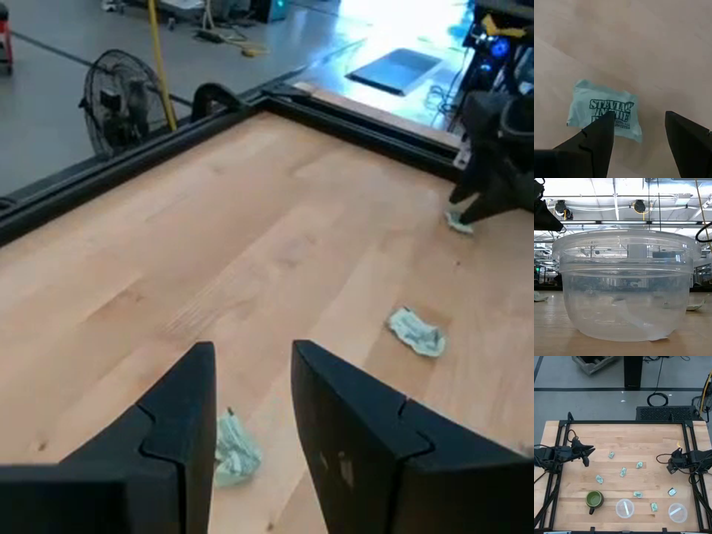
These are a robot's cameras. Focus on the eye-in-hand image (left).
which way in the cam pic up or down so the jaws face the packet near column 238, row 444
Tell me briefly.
Shift down.
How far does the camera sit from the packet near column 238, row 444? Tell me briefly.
It's 296 millimetres away.
